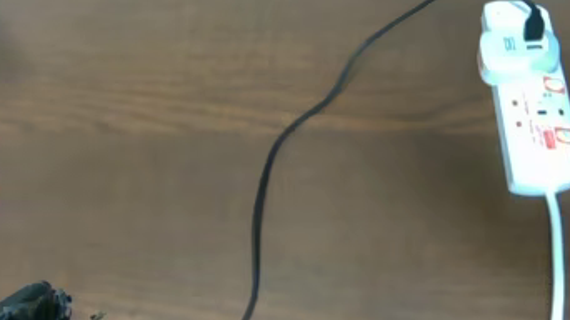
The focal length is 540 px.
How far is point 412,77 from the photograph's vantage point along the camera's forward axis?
538mm

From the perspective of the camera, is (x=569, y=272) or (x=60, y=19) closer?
(x=569, y=272)

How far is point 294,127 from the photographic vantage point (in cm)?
53.2

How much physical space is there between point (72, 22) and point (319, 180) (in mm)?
364

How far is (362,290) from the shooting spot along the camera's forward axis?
1.491 feet

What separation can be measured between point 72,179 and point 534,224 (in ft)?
1.417

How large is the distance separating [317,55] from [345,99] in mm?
63

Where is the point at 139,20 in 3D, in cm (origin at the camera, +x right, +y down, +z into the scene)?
(-16.9, -16.3, 62.9)

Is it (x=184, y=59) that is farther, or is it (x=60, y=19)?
(x=60, y=19)

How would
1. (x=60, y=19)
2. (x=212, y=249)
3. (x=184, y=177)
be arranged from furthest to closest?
1. (x=60, y=19)
2. (x=184, y=177)
3. (x=212, y=249)

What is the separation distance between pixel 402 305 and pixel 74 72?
0.426 m

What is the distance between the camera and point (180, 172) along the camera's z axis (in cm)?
53.0

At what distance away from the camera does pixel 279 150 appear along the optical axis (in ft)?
1.719

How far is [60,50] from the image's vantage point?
625mm

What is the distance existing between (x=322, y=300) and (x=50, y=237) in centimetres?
26.0

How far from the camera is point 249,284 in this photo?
1.547ft

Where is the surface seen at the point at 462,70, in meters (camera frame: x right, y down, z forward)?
(0.180, -0.090, 0.533)

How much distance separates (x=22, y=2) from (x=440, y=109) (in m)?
0.520

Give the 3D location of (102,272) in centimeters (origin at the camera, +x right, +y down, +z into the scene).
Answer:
(-16.0, 9.8, 49.8)

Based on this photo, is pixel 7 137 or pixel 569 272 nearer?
pixel 569 272

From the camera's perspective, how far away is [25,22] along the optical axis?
0.655 meters

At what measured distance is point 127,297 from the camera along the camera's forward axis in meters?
0.484

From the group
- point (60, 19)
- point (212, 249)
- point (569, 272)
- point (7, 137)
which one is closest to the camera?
point (569, 272)
